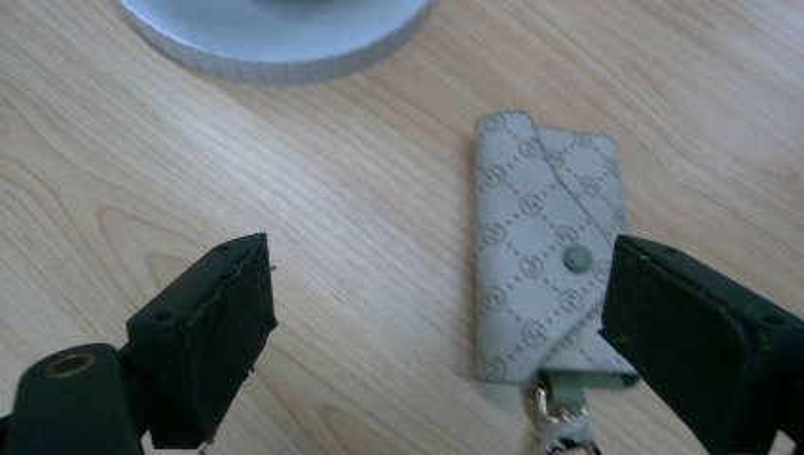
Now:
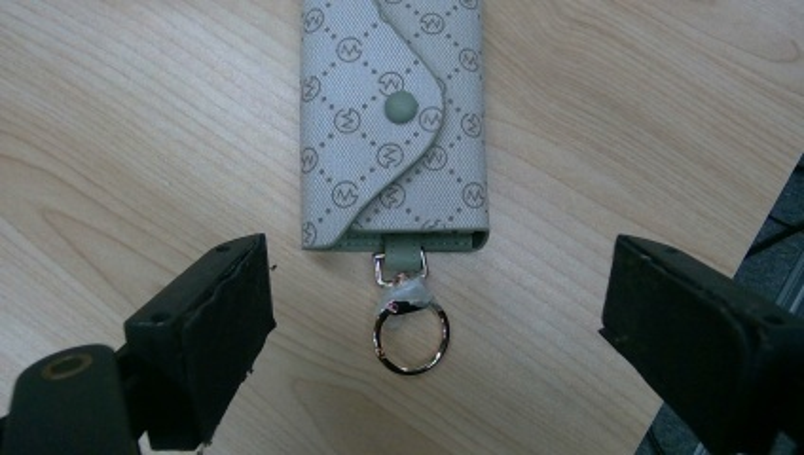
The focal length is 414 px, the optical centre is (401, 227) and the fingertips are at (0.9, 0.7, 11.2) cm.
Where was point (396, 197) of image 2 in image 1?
[572, 339]
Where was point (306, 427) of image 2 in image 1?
out of view
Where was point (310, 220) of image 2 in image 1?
[497, 356]
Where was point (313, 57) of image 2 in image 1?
[497, 207]
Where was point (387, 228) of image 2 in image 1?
[565, 367]
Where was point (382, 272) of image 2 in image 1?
[547, 407]
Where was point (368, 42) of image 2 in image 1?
[547, 200]
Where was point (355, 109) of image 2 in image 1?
[537, 256]
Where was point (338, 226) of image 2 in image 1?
[529, 364]
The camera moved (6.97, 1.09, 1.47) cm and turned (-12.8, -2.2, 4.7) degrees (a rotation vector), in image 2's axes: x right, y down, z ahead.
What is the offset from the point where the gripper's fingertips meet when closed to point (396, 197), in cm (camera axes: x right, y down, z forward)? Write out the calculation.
Match in image 1: (572, 339)
Lens distortion: small
With the camera's turn undone = (572, 339) rotated by (12.8, 2.2, -4.7) degrees = (590, 230)
Shift in x = 590 − 396 = 194 px
Pixels from centre = 590 − 401 = 189 px
Depth = (focal length × move right − pixels from centre × move ahead) ÷ shift = (414 × 6.97 − 189 × 1.47) ÷ 194 = (2885.58 − 277.83) ÷ 194 = 2607.75 ÷ 194 = 13.4 cm
Right of the camera = (x − centre x) × depth ÷ focal length = (396 − 401) × 13.4 ÷ 414 = -0.2 cm
Down from the camera = (y − centre y) × depth ÷ focal length = (197 − 227) × 13.4 ÷ 414 = -1.0 cm
Offset = (right, down, depth) − fingertips = (-0.2, -1.0, 13.4) − (0.9, 0.7, 11.2) = (-1.1, -1.7, 2.2) cm
Between the fingers? no
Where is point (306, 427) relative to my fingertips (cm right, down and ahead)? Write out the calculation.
Match in image 1: out of view, so can't triangulate
Depth by eye ≈ 14.5 cm
Right of the camera = (x − centre x) × depth ÷ focal length = (306 − 401) × 14.5 ÷ 414 = -3.3 cm
Down from the camera = (y − centre y) × depth ÷ focal length = (427 − 227) × 14.5 ÷ 414 = 7.0 cm
Offset = (right, down, depth) − fingertips = (-3.3, 7.0, 14.5) − (0.9, 0.7, 11.2) = (-4.2, 6.3, 3.3) cm
Between the fingers? no
